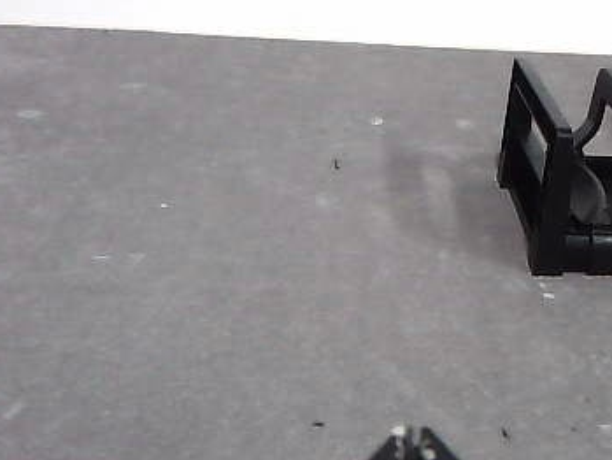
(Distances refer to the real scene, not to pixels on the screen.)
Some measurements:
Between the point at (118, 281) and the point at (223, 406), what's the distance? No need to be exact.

Looks like 4 in.

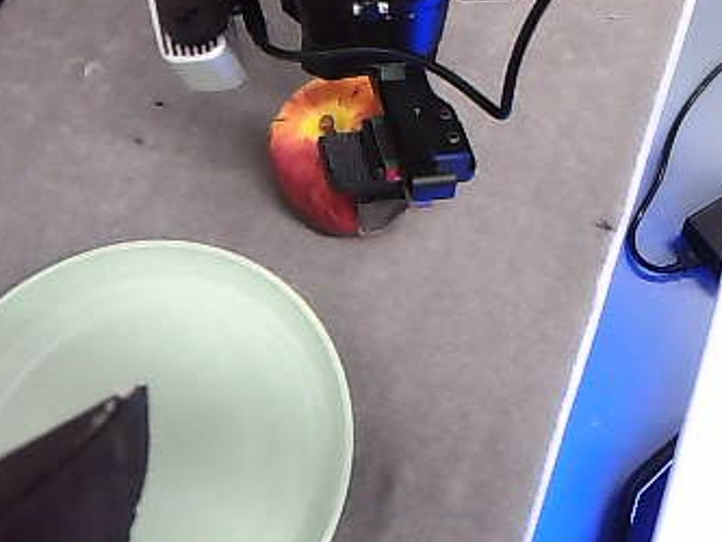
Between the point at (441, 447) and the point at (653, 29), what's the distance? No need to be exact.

Looks like 10 in.

